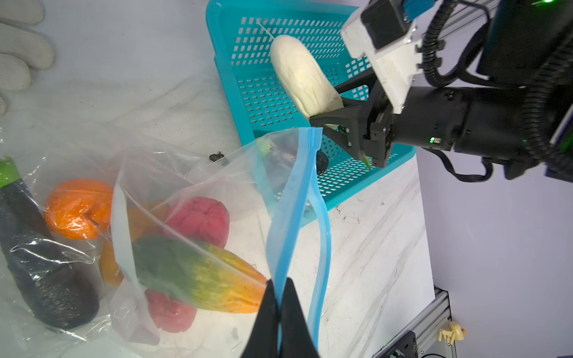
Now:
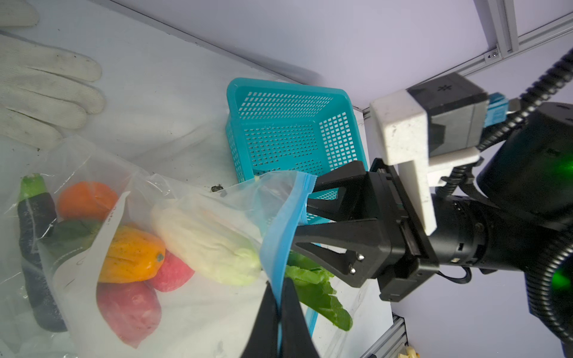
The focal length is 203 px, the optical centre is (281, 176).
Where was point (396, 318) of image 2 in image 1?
[438, 291]
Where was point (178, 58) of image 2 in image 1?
out of view
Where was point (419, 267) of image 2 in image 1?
moved
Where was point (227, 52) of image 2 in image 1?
out of view
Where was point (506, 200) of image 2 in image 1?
moved
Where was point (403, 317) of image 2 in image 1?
[446, 290]
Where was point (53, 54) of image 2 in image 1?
out of view
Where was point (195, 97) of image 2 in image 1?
[177, 39]
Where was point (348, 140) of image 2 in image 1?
hidden
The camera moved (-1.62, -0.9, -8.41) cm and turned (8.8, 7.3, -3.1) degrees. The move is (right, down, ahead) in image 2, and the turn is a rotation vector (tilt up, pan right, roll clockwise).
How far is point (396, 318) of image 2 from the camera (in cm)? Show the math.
Match in image 1: (438, 291)
Lens distortion: small, but non-square pixels can throw off triangulation
Estimated depth: about 72.2 cm
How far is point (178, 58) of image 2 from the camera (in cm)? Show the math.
Match in image 1: out of view, so can't triangulate
Estimated depth: about 37.0 cm
